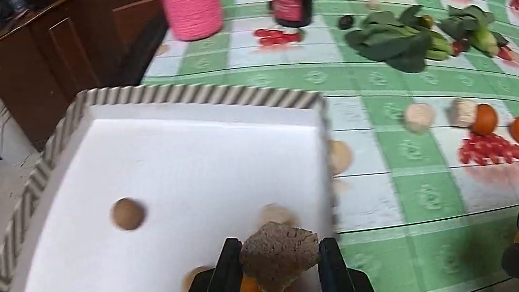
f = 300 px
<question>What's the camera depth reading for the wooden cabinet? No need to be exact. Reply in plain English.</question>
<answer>The wooden cabinet sits 89 centimeters from the camera.</answer>
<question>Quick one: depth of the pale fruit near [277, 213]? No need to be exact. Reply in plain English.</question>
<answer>The pale fruit near [277, 213] sits 18 centimeters from the camera.</answer>
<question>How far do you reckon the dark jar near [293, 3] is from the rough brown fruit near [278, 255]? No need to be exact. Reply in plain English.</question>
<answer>Straight-line distance, the dark jar to the rough brown fruit near [278, 255]: 35 centimeters.</answer>
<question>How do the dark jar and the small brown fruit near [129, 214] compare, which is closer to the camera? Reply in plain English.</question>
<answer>Of the dark jar and the small brown fruit near [129, 214], nearest the camera position is the small brown fruit.</answer>
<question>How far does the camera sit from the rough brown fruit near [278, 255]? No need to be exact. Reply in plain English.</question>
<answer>In this image, the depth of the rough brown fruit near [278, 255] is roughly 11 centimeters.</answer>
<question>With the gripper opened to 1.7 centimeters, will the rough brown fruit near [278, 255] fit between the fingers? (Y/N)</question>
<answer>N</answer>
